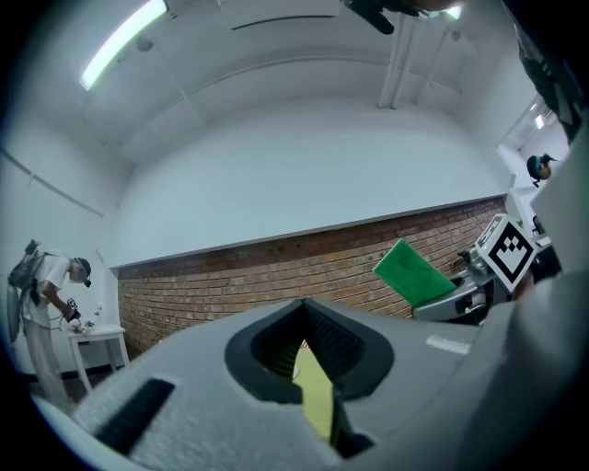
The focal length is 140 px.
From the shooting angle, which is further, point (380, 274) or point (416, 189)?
point (416, 189)

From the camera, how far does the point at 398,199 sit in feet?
2.63

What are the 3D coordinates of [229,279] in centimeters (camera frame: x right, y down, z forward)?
(-48.3, 32.2, 88.4)

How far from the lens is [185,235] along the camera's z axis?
2.827 ft

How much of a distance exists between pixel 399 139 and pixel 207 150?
1.88 m

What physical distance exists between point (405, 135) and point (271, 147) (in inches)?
51.35

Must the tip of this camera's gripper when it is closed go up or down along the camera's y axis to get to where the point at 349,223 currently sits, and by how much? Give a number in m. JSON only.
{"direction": "up", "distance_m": 0.114}

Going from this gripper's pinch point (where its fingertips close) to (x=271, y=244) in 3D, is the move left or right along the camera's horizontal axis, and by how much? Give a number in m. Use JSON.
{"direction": "left", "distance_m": 0.198}

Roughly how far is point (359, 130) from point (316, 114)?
47.4 cm

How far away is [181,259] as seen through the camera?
963 mm

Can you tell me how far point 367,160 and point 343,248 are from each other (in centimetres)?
69.5

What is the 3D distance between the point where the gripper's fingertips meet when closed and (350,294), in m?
0.81

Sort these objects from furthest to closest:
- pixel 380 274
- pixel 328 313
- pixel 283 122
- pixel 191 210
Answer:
pixel 283 122
pixel 191 210
pixel 380 274
pixel 328 313

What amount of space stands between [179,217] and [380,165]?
5.367ft

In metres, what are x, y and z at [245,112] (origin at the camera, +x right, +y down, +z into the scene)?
(-0.638, -1.440, 1.284)

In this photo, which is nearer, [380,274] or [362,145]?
[380,274]

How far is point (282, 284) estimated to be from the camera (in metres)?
0.85

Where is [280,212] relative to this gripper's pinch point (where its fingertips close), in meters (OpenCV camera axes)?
(-0.123, -0.184, 0.733)

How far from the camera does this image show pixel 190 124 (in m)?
1.25

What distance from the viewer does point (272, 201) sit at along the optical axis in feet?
2.86

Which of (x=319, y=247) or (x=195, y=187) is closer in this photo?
(x=319, y=247)

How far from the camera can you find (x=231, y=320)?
73 mm

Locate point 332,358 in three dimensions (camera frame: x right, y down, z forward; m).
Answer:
(0.022, 0.081, 0.070)

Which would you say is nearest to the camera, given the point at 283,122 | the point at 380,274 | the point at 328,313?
the point at 328,313

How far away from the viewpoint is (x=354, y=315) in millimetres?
77

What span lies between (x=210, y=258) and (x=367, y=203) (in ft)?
3.85

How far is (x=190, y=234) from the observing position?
2.829 ft
